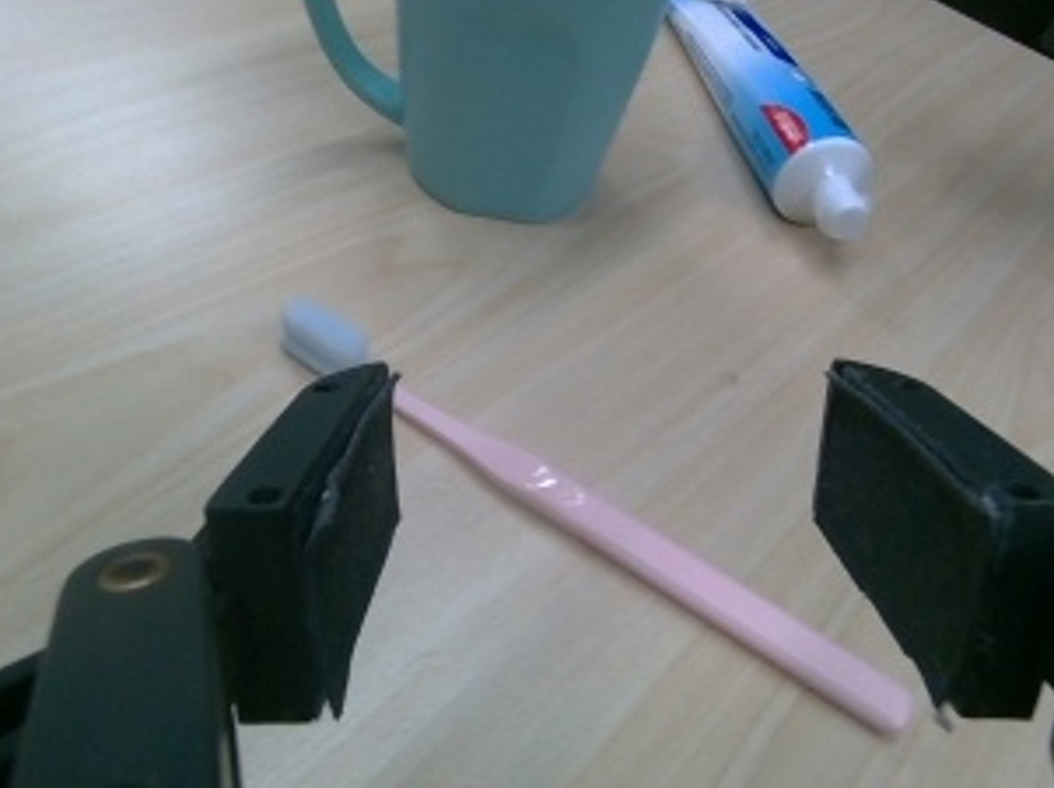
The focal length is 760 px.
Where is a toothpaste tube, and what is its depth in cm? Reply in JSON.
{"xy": [807, 152], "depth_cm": 27.9}
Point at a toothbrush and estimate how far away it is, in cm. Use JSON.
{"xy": [327, 341], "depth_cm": 20.4}
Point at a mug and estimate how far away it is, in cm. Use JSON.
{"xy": [527, 22], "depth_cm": 20.5}
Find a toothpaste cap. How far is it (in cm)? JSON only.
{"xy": [842, 208], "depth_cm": 26.9}
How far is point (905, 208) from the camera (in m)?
0.326
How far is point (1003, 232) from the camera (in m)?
0.329
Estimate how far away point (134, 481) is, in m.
0.182
